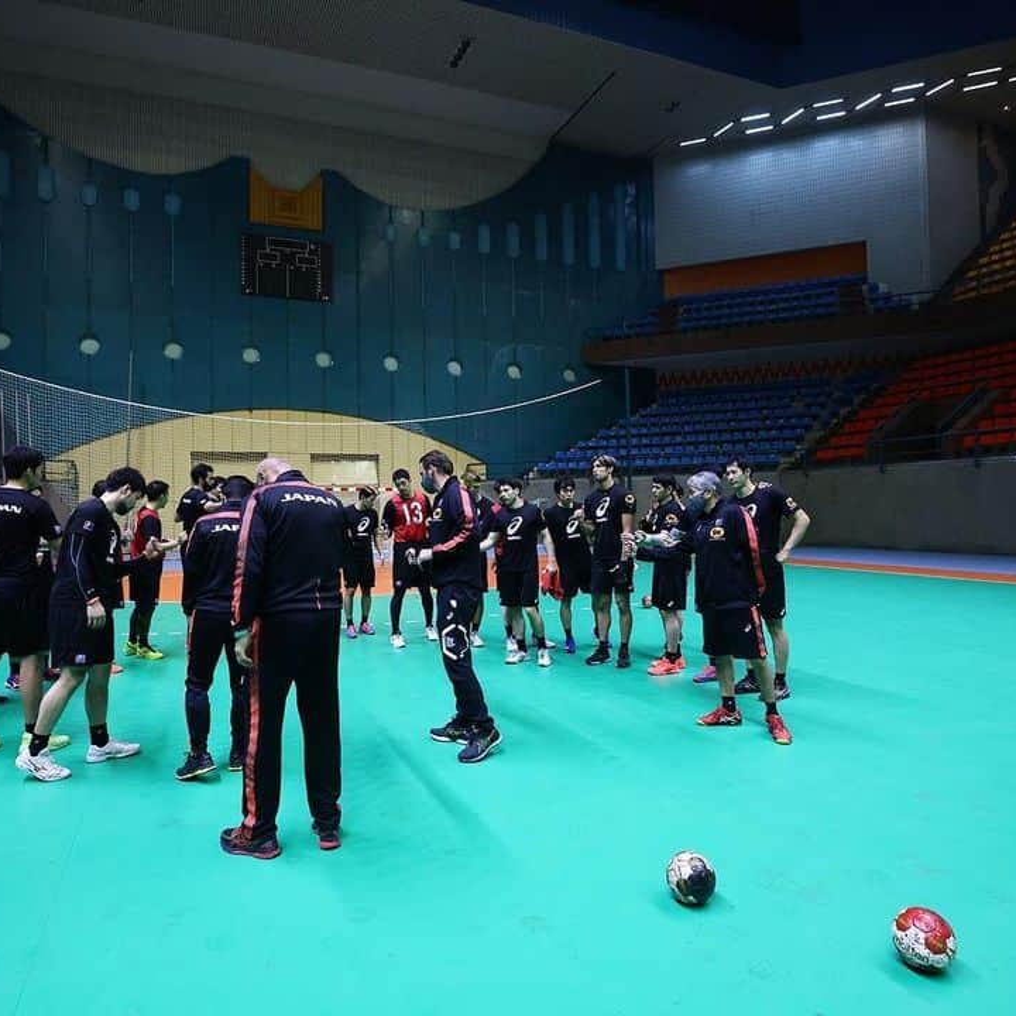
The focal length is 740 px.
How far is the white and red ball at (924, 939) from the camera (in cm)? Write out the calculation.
Edge pixels: (924, 906), (924, 973)
Actual size ≈ 24.7 cm
Size in the image = 973 - 906 = 67 px
Depth = focal length * actual size / size in the image = 740 * 24.7 / 67 = 272.8 cm
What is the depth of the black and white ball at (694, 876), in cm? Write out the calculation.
Edge pixels: (691, 850), (691, 907)
Actual size ≈ 24.4 cm
Size in the image = 907 - 850 = 57 px
Depth = focal length * actual size / size in the image = 740 * 24.4 / 57 = 316.8 cm
